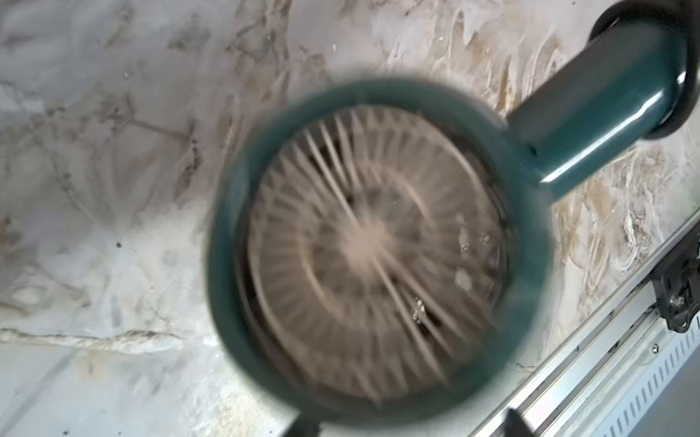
pixel (260, 29) vs pixel (609, 219) closest = pixel (260, 29)
distance camera to pixel (174, 324) = 8.3 inches
pixel (87, 62) camera range = 7.5 inches
depth reading for pixel (8, 130) = 7.3 inches
